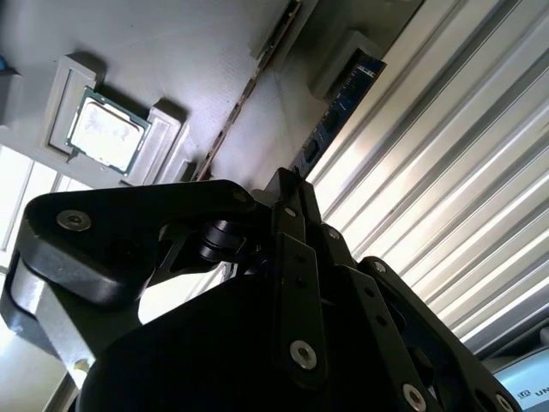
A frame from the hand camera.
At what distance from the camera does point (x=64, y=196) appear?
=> 76 millimetres
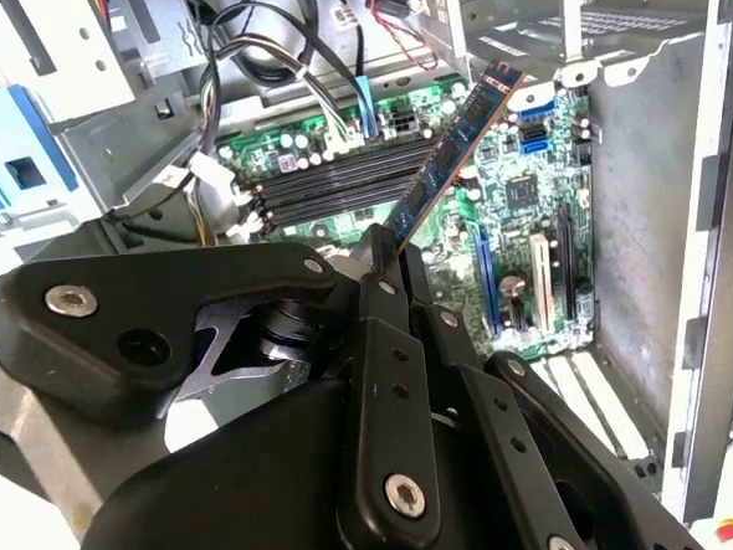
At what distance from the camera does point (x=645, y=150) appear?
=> 267 millimetres
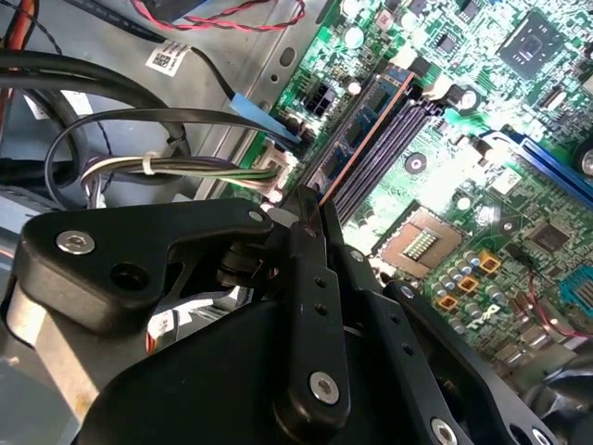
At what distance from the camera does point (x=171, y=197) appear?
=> 216 millimetres
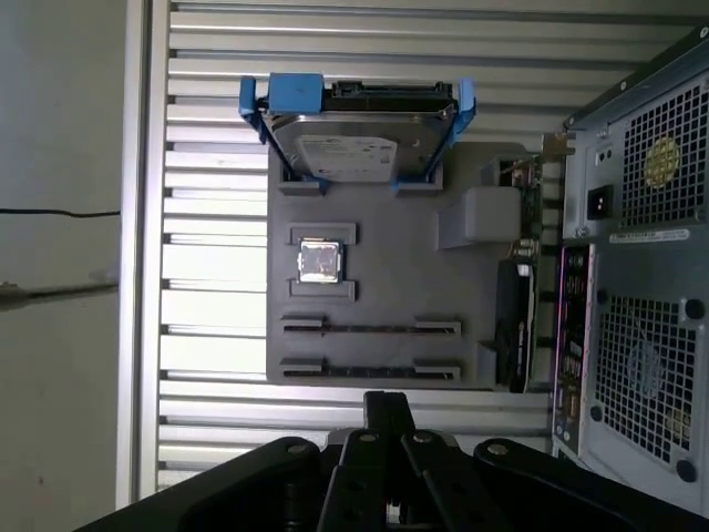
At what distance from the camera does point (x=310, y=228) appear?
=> 358 millimetres
